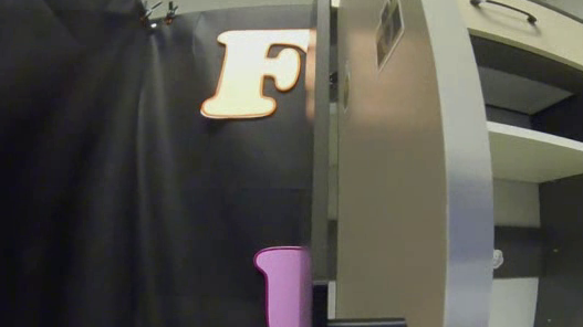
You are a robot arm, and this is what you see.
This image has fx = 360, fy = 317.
camera-to-shoe cabinet seen at <543, 155> distance: 17.8 in
the spot at <69, 218> camera distance: 20.4 in
the spot at <248, 107> depth value: 32.2 in
